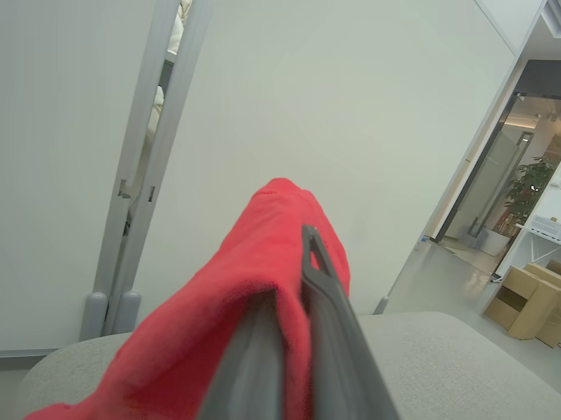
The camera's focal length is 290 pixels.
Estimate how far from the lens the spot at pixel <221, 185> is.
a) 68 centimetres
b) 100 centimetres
a
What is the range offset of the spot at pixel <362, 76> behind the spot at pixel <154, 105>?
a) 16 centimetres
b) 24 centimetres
a
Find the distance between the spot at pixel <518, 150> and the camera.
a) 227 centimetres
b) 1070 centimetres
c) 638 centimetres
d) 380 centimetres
d
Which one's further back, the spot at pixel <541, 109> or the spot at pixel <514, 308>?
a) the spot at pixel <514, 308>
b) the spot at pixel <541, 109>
b
